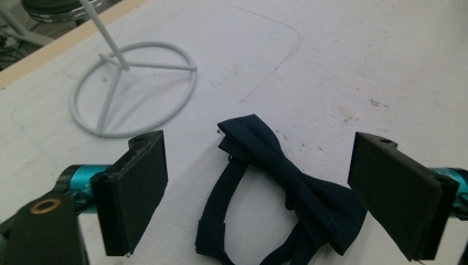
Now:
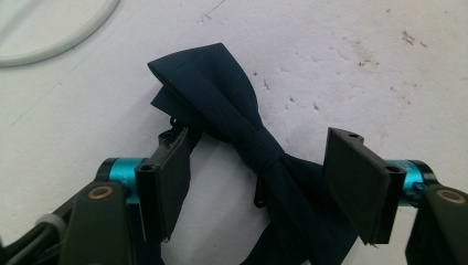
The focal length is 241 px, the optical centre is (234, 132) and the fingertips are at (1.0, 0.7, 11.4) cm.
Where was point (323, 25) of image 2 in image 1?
[317, 100]
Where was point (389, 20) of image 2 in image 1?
[359, 93]
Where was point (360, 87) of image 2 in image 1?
[348, 134]
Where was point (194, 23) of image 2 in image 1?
[236, 105]
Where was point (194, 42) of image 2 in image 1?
[237, 115]
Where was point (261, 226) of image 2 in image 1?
[292, 228]
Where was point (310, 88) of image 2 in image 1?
[314, 137]
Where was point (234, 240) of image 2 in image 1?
[274, 239]
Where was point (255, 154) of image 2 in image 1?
[282, 172]
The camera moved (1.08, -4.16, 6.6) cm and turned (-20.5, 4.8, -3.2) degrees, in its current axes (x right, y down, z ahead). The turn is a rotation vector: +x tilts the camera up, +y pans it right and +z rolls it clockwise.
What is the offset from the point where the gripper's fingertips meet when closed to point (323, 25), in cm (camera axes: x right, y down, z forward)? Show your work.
In image 1: (317, 100)
Lens distortion: small
With the camera's turn undone = (317, 100) rotated by (20.5, -4.8, 3.2) degrees = (307, 11)
Disparity in x = 307 − 323 = -16 px
Pixels from centre = 307 − 234 = 73 px
Depth = (focal length × move right − pixels from centre × move ahead) / disparity = (241 × 1.08 − 73 × 6.6) / (-16) = (260.28 − 481.8) / (-16) = -221.52 / (-16) = 13.8 cm
Right of the camera = (x − centre x) × depth / focal length = (323 − 234) × 13.8 / 241 = 5.1 cm
Down from the camera = (y − centre y) × depth / focal length = (25 − 132) × 13.8 / 241 = -6.1 cm
From the fingertips = (right, down, depth) − fingertips = (5.1, -6.1, 13.8) − (1.0, 0.7, 11.4) = (4.1, -6.8, 2.4) cm
Would closing now pinch that exact spot? no
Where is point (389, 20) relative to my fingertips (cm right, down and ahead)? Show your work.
In image 1: (359, 93)
Lens distortion: small
With the camera's turn undone = (359, 93) rotated by (20.5, -4.8, 3.2) degrees = (353, 6)
Disparity in x = 353 − 389 = -36 px
Pixels from centre = 353 − 234 = 119 px
Depth = (focal length × move right − pixels from centre × move ahead) / disparity = (241 × 1.08 − 119 × 6.6) / (-36) = (260.28 − 785.4) / (-36) = -525.12 / (-36) = 14.6 cm
Right of the camera ≈ 9.5 cm
Down from the camera ≈ -6.9 cm
From the fingertips = (right, down, depth) − fingertips = (9.5, -6.9, 14.6) − (1.0, 0.7, 11.4) = (8.5, -7.6, 3.2) cm
Would closing now pinch that exact spot? no
